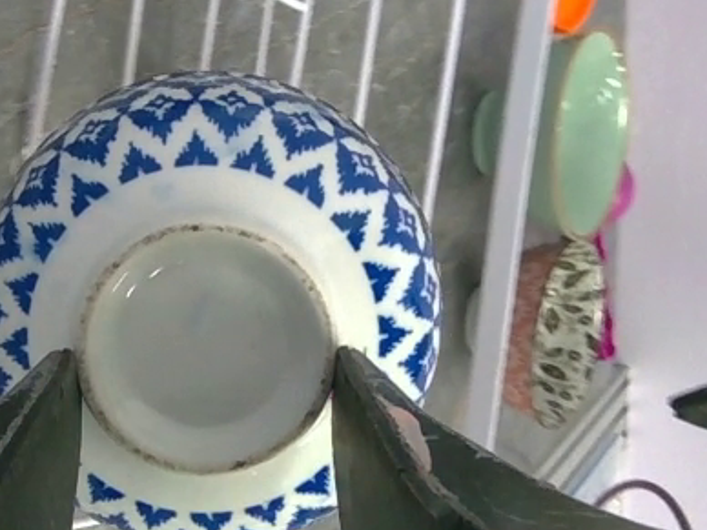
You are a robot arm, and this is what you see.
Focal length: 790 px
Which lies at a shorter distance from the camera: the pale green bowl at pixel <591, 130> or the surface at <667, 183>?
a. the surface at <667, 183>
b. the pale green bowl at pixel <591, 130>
b
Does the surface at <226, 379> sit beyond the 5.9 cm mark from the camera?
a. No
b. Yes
b
